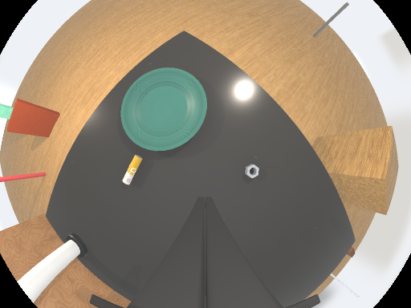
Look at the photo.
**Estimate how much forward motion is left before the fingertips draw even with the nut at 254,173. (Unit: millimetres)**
approximately 166 mm

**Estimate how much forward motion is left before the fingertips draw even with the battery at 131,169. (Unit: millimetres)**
approximately 145 mm

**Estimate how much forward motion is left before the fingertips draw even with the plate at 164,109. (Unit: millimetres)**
approximately 215 mm

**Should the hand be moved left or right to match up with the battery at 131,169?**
left

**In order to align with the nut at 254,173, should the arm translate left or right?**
right

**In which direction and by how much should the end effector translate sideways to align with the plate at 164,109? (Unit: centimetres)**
8.6 cm to the left

